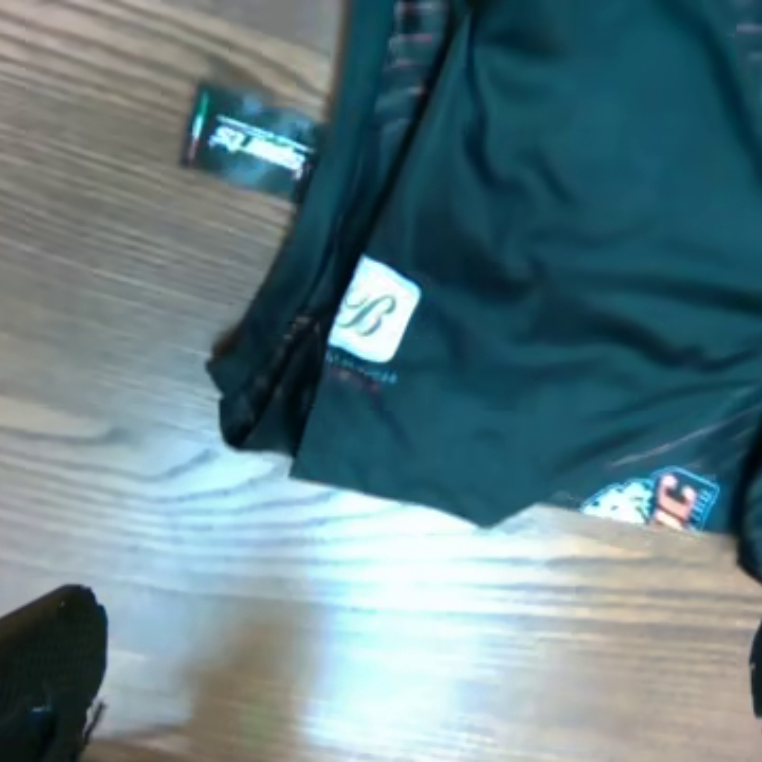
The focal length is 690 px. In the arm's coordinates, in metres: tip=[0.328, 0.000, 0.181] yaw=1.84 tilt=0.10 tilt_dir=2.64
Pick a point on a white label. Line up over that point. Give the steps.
White label: at (382, 295)
Spot straight below the gripper: (399, 303)
Error right in the picture ≈ -0.005 m
Error up in the picture ≈ 0.004 m
Picture right, in the arm's axes = (cos(yaw), sin(yaw)) = (cos(1.84), sin(1.84)) = (-0.266, 0.964)
Picture up, in the arm's axes = (-sin(yaw), cos(yaw)) = (-0.964, -0.266)
Move = error right * picture right + error up * picture up = -0.005 * (-0.266, 0.964) + 0.004 * (-0.964, -0.266) = (-0.003, -0.006) m
Target = tip + move = (0.328, 0.000) + (-0.003, -0.006) = (0.325, -0.006) m
Length of the move = sqrt((-0.003)^2 + (-0.006)^2) = 0.007 m
Lined up before moving (within 0.02 m)? 0.007 < 0.02, so yes
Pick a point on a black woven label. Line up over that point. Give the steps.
Black woven label: at (250, 140)
Spot straight below the gripper: (399, 303)
Error right in the picture ≈ -0.051 m
Error up in the picture ≈ 0.056 m
Picture right, in the arm's axes = (cos(yaw), sin(yaw)) = (cos(1.84), sin(1.84)) = (-0.266, 0.964)
Picture up, in the arm's axes = (-sin(yaw), cos(yaw)) = (-0.964, -0.266)
Move = error right * picture right + error up * picture up = -0.051 * (-0.266, 0.964) + 0.056 * (-0.964, -0.266) = (-0.040, -0.064) m
Target = tip + move = (0.328, 0.000) + (-0.040, -0.064) = (0.288, -0.064) m
Length of the move = sqrt((-0.040)^2 + (-0.064)^2) = 0.075 m
Lined up before moving (within 0.02 m)? 0.075 >= 0.02, so no
